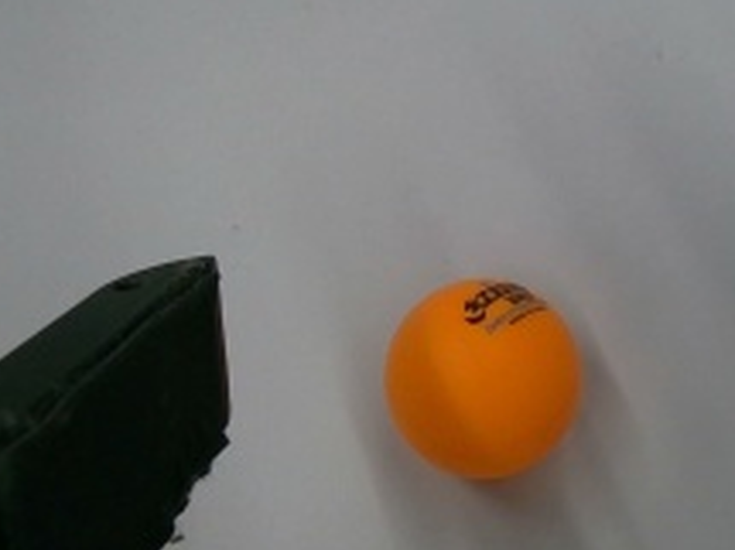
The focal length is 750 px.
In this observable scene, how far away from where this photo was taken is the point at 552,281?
0.181m

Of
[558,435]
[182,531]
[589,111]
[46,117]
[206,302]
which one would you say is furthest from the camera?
[46,117]

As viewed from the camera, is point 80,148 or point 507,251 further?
point 80,148

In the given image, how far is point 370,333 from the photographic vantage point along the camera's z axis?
0.601 feet

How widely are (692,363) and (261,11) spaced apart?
158mm

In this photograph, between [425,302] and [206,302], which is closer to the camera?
[206,302]

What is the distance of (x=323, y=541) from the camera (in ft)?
0.550

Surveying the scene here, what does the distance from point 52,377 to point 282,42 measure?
0.552ft

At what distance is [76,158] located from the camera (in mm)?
214

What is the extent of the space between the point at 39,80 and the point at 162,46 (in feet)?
0.113

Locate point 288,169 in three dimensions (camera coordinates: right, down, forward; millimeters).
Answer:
(-20, -28, 204)

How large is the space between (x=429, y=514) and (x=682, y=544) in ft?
0.181

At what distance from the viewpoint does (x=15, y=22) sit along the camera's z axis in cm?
23.5

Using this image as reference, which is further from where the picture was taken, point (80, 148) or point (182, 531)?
point (80, 148)

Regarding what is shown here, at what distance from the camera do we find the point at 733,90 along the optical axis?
0.193m

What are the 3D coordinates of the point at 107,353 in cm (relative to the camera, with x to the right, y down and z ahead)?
(-2.3, 0.7, 7.4)

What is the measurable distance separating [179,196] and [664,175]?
128mm

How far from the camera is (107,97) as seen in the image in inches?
8.68

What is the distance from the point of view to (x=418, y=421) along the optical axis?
5.69 inches

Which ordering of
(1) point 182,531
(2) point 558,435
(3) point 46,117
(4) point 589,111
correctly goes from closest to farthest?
(2) point 558,435, (1) point 182,531, (4) point 589,111, (3) point 46,117

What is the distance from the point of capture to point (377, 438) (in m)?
0.174

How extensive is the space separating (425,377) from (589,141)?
90 millimetres

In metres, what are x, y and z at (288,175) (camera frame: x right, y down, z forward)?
(-0.020, -0.026, 0.203)
